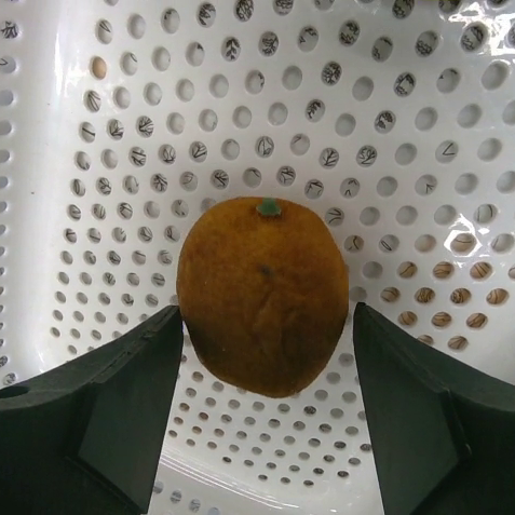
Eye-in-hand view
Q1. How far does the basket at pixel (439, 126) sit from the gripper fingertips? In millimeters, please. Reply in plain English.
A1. Estimated at 82 millimetres.

